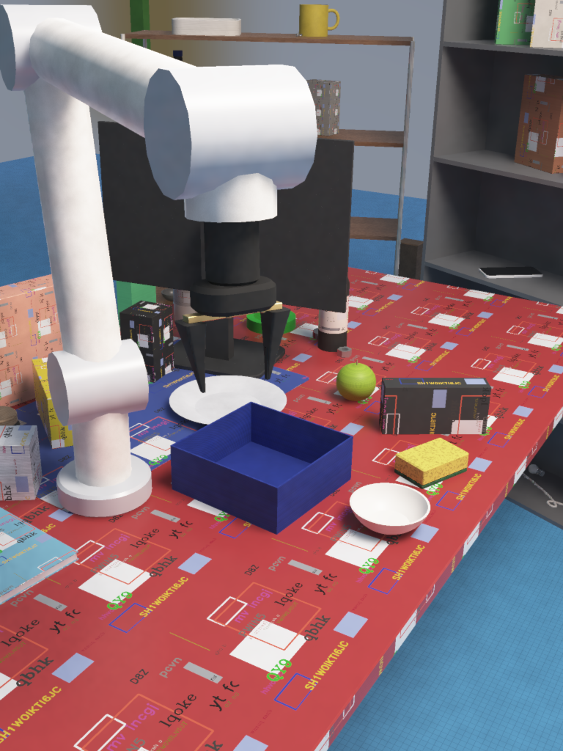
**Question:** Which is closer: the spot at pixel (550, 503), the nut at (344, 352)?
**Answer:** the nut at (344, 352)

**Question:** Out of the spot at pixel (336, 499) and the plate at (223, 397), which is closer in?
**Answer:** the spot at pixel (336, 499)

**Question:** Give me the range from the camera to the box at (150, 335).
**Answer:** 1.62 m

**Question:** How much greater is the camera distance to the spot at pixel (190, 36) than to the spot at pixel (272, 477)?
**Answer:** 1.27 m

**Question:** I want to know how far the spot at pixel (80, 373) is from the camera.
**Answer:** 1.17 m

**Question:** Checking: how far is the spot at pixel (87, 211) from my camera right now?
**Answer:** 1.15 m

**Question:** If I'm looking through this camera, how far away is the spot at pixel (43, 193)?
**Answer:** 1.15 m

**Question:** How far from the spot at pixel (550, 503) is the nut at (344, 352)?
**Answer:** 0.98 m

